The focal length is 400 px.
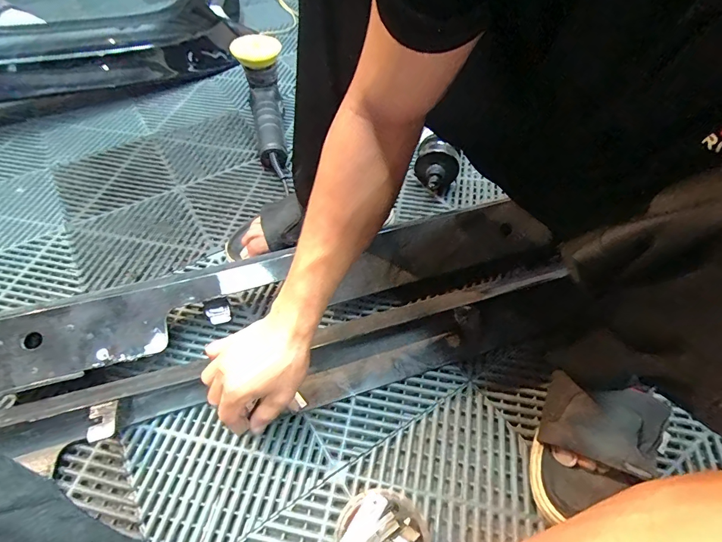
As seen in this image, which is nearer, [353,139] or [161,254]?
[353,139]

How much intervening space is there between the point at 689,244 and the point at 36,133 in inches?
43.62

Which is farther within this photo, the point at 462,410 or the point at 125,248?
the point at 125,248

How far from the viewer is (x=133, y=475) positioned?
1.474ft

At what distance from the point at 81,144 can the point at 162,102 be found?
0.196m

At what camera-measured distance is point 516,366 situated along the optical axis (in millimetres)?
520

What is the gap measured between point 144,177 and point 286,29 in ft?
2.197

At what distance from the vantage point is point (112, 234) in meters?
0.680

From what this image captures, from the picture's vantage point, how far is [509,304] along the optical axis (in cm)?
58.1

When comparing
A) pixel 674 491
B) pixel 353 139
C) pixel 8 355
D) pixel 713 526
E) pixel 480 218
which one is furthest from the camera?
pixel 480 218

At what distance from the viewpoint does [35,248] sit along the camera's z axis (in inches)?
26.08

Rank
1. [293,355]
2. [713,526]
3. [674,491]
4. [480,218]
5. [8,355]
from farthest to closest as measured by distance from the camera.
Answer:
[480,218], [8,355], [293,355], [674,491], [713,526]

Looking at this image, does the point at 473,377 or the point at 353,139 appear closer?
the point at 353,139

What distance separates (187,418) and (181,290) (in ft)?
0.526

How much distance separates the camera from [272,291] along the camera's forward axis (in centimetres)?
61.1

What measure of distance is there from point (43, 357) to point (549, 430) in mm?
587

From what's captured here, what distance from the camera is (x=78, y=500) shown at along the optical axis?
43.4 cm

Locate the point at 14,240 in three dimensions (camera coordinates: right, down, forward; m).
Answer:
(-0.584, -0.052, 0.672)

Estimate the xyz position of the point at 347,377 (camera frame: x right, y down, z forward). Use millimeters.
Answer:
(-17, 138, 515)

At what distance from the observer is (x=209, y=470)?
0.453 metres

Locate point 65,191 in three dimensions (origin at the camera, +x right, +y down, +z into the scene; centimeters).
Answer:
(-55.2, -14.8, 74.3)

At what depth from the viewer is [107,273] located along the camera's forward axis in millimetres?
634

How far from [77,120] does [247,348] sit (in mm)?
769
